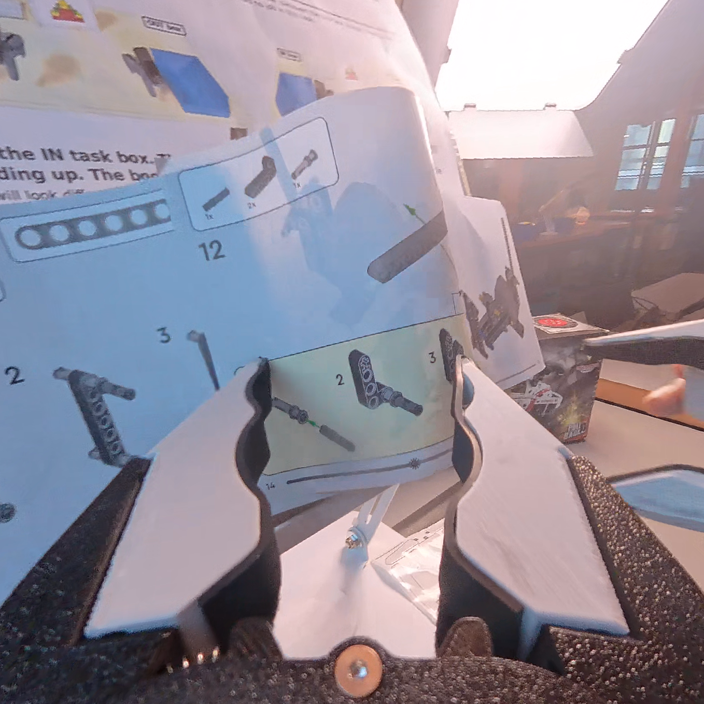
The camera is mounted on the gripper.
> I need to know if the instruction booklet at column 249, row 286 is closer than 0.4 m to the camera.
yep
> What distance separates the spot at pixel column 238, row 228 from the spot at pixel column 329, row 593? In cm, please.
26.9 cm
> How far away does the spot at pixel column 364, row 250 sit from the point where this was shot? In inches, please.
6.0 in
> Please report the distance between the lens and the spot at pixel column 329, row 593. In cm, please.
29.9 cm
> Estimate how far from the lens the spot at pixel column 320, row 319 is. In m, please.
0.153 m
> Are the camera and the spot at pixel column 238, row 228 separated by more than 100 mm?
yep
